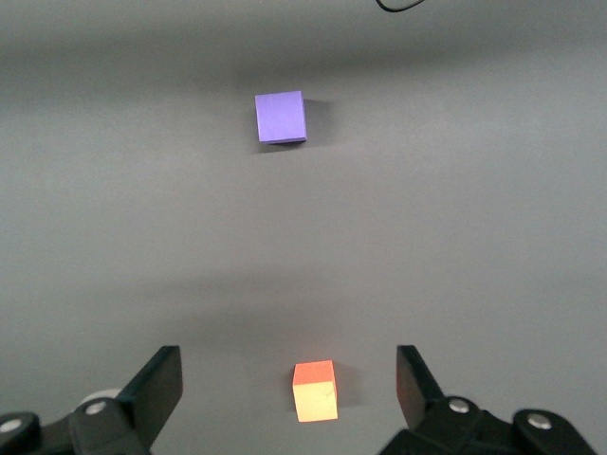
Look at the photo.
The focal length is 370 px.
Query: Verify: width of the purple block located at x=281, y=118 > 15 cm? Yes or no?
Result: No.
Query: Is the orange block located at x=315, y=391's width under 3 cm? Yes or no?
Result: No.
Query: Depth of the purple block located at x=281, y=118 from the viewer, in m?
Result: Approx. 0.489 m.
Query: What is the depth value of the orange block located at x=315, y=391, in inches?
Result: Approx. 21.4 in.
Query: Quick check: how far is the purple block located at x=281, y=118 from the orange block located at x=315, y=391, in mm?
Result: Approx. 395 mm.
